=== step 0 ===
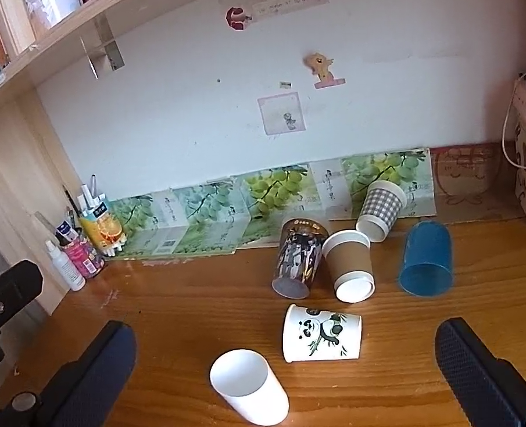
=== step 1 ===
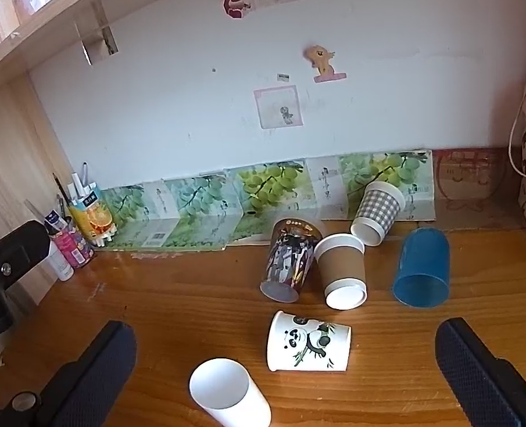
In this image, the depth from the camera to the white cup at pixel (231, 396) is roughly thirty-two centimetres.
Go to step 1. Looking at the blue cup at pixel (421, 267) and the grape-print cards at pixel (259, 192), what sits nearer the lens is the blue cup.
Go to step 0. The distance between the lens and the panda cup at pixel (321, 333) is thirty-eight centimetres.
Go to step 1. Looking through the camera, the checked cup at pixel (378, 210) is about fifty-two centimetres away.
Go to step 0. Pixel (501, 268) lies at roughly forty-two centimetres from the camera.
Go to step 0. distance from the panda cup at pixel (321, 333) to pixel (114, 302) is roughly forty-six centimetres
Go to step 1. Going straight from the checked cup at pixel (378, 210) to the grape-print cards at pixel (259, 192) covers twenty-five centimetres.
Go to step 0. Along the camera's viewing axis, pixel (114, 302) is sixty-six centimetres out.
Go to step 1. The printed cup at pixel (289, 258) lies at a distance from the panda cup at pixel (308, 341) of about fourteen centimetres.
